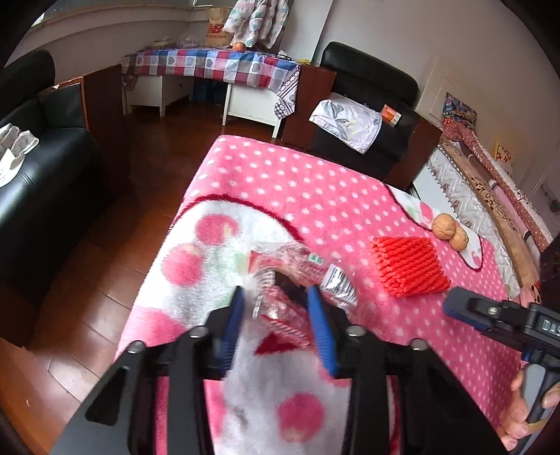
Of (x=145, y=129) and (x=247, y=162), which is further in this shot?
(x=145, y=129)

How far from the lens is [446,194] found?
89.2cm

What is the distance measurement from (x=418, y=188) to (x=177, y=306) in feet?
4.88

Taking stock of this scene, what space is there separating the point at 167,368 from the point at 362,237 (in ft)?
0.61

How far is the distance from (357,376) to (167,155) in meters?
1.21

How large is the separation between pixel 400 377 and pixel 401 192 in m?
0.25

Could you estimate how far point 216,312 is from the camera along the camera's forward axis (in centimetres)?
9.4

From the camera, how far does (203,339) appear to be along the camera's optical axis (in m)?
0.07

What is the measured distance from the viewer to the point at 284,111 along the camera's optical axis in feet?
3.57

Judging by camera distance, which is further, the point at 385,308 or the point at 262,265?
the point at 385,308

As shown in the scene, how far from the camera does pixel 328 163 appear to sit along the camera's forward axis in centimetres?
24.0

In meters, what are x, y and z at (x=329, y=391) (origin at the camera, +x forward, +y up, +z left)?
(0.105, -0.094, -0.031)

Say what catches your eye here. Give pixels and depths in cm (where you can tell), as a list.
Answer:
- red foam fruit net [407, 265]
- pink dotted blanket [315, 195]: 20.7 cm
- checked-cloth table [217, 66]: 93.1 cm
- black sofa [38, 174]
- black armchair [369, 73]: 115.9 cm
- patterned bed [490, 195]

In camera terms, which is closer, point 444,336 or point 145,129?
point 444,336

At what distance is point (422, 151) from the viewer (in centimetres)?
104.3

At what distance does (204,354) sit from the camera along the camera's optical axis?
2.69 inches

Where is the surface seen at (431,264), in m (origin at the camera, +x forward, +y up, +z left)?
(0.176, -0.027, -0.153)

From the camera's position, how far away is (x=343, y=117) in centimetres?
101.6
